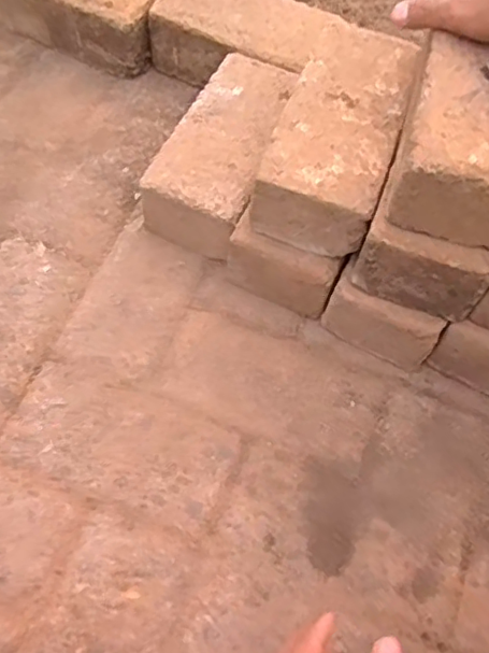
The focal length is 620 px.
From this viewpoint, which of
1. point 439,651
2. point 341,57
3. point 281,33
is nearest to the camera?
point 439,651

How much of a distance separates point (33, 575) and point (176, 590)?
0.392ft

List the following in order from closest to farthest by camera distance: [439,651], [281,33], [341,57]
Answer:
[439,651] → [341,57] → [281,33]

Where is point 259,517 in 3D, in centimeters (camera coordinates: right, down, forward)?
(1.3, 16.8, 54.4)

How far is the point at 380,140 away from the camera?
20.87 inches

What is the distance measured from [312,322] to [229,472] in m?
0.172

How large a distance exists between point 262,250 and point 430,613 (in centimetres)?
34.5

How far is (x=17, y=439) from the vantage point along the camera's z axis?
0.561m

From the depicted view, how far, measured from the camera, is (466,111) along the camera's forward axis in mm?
443

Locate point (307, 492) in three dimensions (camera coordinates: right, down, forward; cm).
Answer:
(5.7, 14.9, 55.7)

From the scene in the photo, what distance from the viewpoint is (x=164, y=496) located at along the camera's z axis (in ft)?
1.790

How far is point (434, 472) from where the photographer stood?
22.41 inches

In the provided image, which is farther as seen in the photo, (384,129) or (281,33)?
(281,33)

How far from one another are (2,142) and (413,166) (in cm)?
49.7

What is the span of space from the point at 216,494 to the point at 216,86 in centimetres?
41.2

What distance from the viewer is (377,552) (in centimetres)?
53.8

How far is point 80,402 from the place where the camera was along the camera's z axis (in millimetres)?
579

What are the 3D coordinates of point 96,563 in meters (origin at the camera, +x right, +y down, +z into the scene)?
(-0.124, 0.198, 0.517)

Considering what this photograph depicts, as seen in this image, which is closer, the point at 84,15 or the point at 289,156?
the point at 289,156

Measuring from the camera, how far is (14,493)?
53.8 cm

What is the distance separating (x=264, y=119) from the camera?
0.633 metres

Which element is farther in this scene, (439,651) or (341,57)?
(341,57)

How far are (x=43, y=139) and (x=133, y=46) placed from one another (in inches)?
5.85
